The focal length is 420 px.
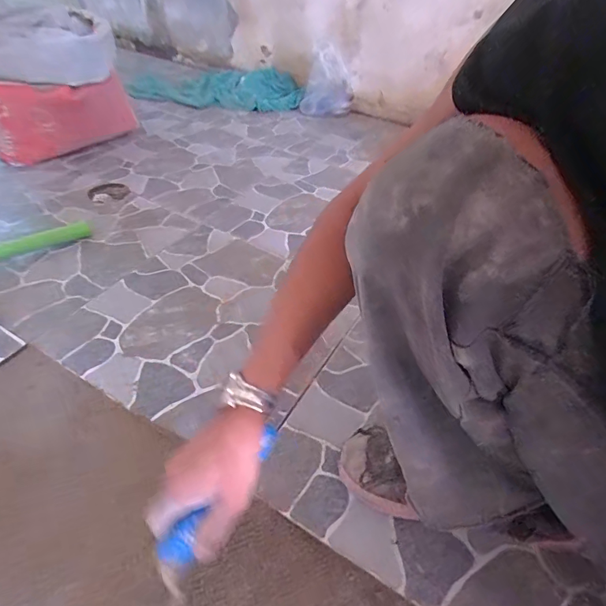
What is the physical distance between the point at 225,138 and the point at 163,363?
2.418 feet

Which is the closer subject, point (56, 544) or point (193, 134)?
point (56, 544)

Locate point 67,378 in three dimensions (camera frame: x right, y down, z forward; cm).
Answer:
(-34.3, 11.0, 60.5)

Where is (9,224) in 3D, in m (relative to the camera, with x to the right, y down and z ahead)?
(-0.584, -0.157, 0.826)

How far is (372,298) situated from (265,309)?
1.535 ft

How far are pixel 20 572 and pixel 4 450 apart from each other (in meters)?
0.15

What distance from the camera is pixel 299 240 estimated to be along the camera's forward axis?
859mm

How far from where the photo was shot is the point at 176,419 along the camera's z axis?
0.57 m

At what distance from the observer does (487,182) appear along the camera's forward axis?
190 mm

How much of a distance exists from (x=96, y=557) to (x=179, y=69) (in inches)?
54.17

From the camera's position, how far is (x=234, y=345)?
664 mm

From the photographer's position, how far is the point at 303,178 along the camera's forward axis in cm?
101.3

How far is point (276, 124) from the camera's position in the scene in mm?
1202

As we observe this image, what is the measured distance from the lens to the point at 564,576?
1.496ft

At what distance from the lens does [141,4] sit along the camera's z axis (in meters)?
1.27

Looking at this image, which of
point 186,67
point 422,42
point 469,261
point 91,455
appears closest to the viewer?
point 469,261

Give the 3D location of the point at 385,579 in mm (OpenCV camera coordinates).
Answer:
(90, 300, 452)

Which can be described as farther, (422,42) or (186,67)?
(186,67)

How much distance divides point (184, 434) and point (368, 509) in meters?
0.26

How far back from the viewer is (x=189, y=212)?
888mm

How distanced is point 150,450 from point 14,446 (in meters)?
0.17

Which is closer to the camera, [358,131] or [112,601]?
[112,601]

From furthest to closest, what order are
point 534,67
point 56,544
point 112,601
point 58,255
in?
point 58,255 > point 56,544 > point 112,601 > point 534,67
